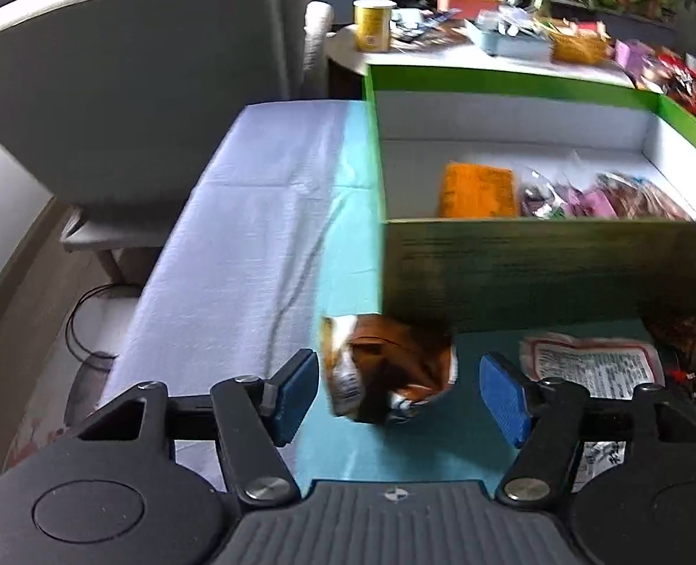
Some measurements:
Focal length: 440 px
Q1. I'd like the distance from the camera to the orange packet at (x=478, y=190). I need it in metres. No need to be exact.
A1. 0.23

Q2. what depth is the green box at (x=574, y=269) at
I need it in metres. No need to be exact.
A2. 0.18

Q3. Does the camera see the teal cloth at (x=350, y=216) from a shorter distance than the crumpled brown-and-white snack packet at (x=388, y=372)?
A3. No

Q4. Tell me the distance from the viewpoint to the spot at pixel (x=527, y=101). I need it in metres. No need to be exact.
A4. 0.32

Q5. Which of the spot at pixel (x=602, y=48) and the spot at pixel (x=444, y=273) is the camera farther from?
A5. spot at pixel (x=602, y=48)

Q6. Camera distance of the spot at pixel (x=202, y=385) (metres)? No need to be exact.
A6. 0.19

